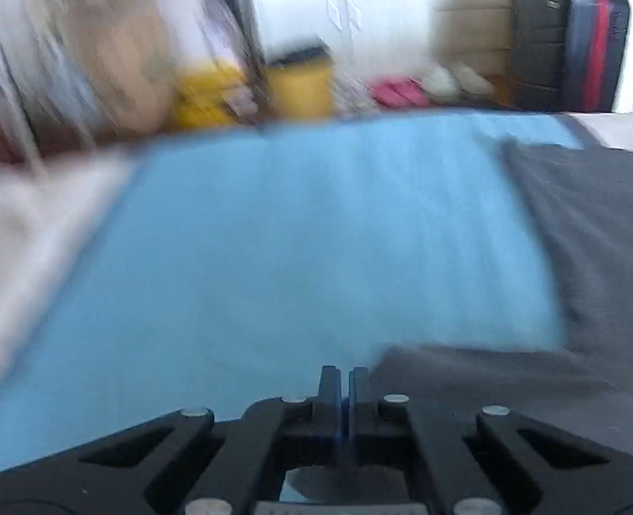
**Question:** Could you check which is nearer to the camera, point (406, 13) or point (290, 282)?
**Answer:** Point (290, 282) is closer.

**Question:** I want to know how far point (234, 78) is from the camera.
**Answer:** About 1.59 m from the camera.

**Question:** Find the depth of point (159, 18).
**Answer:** Maybe 1.34 m.

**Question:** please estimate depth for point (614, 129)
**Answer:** Estimated at 0.45 m.

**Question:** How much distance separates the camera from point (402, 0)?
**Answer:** About 1.56 m from the camera.

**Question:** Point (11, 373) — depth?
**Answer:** Maybe 0.29 m.

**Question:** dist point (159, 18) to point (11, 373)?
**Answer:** Looks like 1.40 m.

